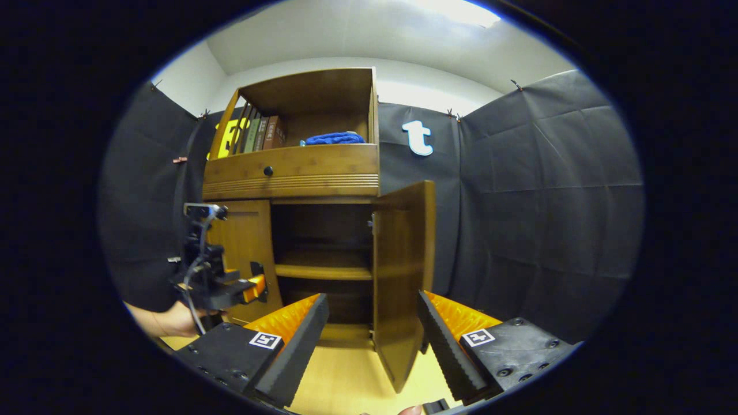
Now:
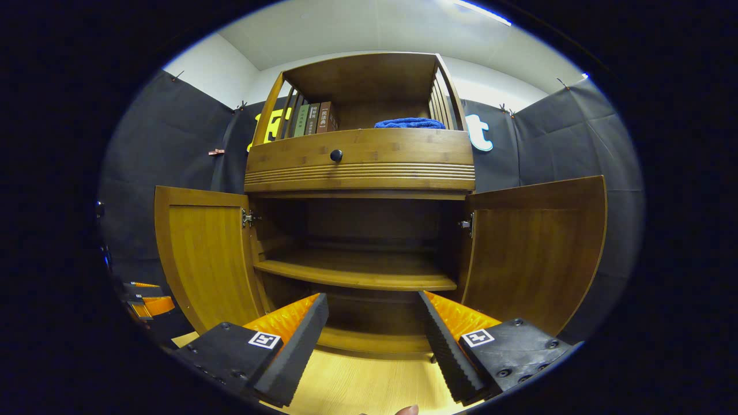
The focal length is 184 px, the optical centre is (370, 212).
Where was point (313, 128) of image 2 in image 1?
[261, 141]
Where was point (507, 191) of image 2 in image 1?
[387, 195]
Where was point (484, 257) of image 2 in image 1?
[382, 249]
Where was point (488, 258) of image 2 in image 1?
[383, 250]
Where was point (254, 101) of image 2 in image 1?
[216, 110]
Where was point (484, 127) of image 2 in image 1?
[426, 132]
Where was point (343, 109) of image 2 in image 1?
[291, 120]
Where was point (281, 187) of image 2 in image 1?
[230, 196]
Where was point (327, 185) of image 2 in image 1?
[262, 195]
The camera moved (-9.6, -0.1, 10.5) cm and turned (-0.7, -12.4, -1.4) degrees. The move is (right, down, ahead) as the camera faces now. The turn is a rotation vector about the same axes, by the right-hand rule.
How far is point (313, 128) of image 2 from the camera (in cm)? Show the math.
Match in image 1: (261, 141)
Lens distortion: too large to triangulate
Depth by eye ≈ 63.2 cm
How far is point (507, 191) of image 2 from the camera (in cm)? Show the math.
Match in image 1: (387, 195)
Lens distortion: too large to triangulate
Depth by eye ≈ 21.4 cm
